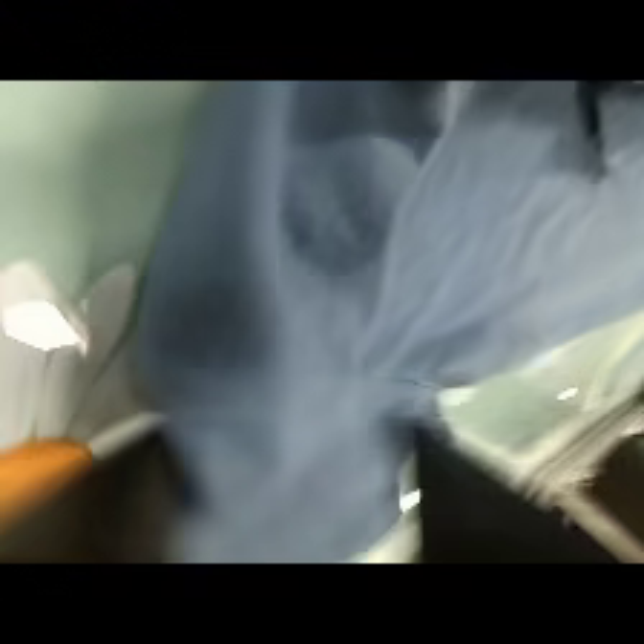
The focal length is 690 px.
Pixel x=58, y=257 appears at a camera distance of 12.4 cm.
Judging by eye, pixel x=188, y=188 is 13.0 cm from the camera.
The z-distance from the camera to pixel x=70, y=194 is 12.0 cm.
Judging by eye, pixel x=142, y=291 is 13.8 cm from the camera.
Along the camera's viewing axis, pixel x=44, y=116 is 10.8 cm out.
The image puts pixel x=53, y=337 at a depth of 13.0 cm.
Pixel x=142, y=205 is at a depth of 13.1 cm.
The real-world distance between pixel x=58, y=257 and pixel x=142, y=291 is approximately 1.9 cm.
